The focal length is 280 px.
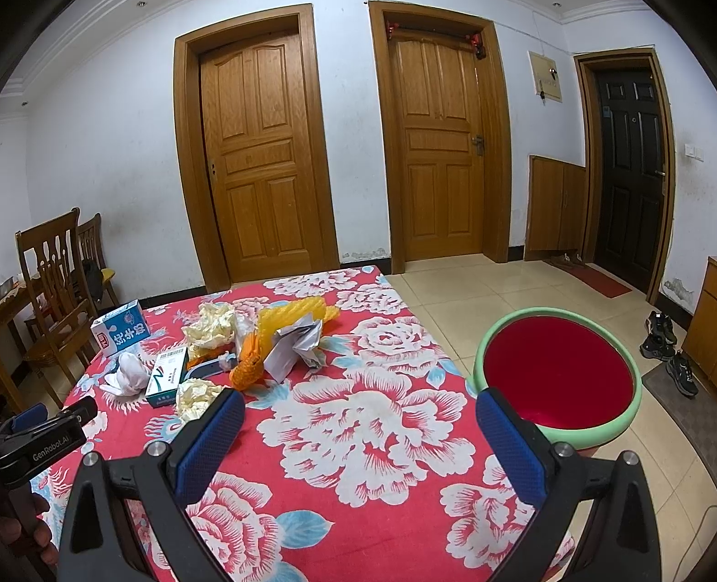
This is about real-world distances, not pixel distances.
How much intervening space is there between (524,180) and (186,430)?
2.372 metres

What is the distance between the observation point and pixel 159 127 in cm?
129.9

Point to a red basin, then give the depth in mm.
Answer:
[559,372], 379 mm

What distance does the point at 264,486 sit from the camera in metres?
0.166

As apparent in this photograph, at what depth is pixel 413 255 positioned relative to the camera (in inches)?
86.00

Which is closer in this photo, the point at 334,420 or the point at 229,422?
the point at 229,422

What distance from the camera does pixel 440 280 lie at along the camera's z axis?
1827mm

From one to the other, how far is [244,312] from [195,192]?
1631mm

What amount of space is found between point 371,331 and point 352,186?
5.008ft

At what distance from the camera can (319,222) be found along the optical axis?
6.427 feet

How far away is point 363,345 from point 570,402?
39.8 cm

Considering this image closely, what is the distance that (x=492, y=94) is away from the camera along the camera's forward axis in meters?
1.532

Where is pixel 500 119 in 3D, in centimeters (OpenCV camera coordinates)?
(102.2, -127.2, 157.4)

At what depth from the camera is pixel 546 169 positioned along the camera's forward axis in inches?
67.98

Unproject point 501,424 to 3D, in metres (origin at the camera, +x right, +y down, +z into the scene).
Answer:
(0.050, 0.045, 0.080)

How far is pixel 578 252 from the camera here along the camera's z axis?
202.8 centimetres

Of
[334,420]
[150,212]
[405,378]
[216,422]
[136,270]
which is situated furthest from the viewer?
[136,270]

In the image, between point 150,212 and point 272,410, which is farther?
point 150,212
